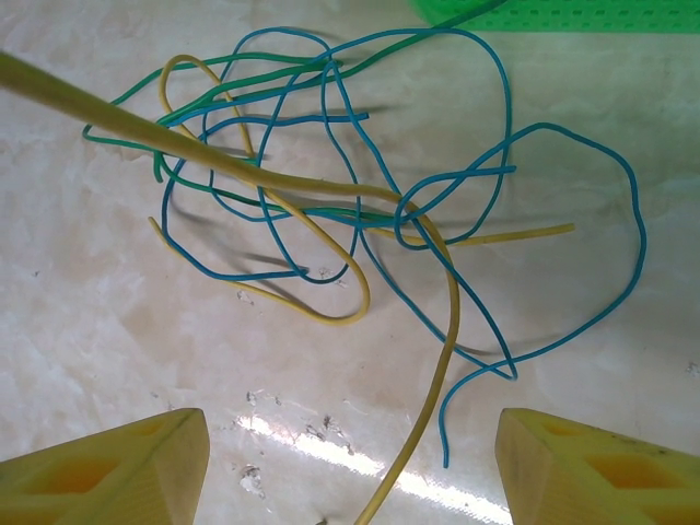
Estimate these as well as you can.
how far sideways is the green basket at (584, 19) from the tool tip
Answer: Approximately 9.9cm to the right.
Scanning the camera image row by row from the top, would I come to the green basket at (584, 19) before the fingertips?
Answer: Yes.
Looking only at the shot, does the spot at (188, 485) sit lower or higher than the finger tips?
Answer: The spot at (188, 485) is lower in the shot.
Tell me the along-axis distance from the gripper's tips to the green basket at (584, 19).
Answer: 13.8cm from the fingertips.
